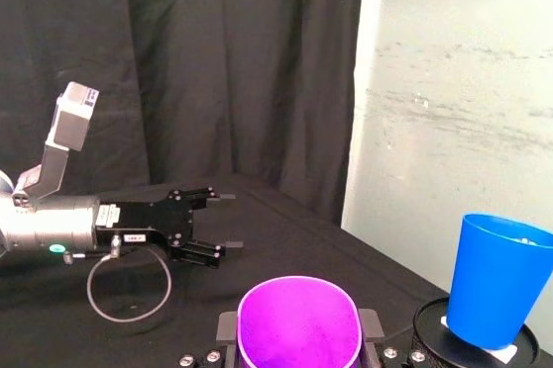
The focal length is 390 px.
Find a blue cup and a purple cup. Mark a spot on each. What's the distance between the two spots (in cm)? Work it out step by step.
Blue cup: pixel (508, 258), depth ≈ 24.1 cm
Purple cup: pixel (299, 331), depth ≈ 17.3 cm
Difference in the image plane ≈ 13.7 cm
Depth difference = 24.1 - 17.3 = 6.8 cm
Distance = √(difference in the image plane² + depth difference²) = √(13.7² + 6.8²) = 15.3 cm
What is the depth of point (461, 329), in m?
0.272
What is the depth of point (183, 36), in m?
0.777
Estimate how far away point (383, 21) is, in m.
0.867
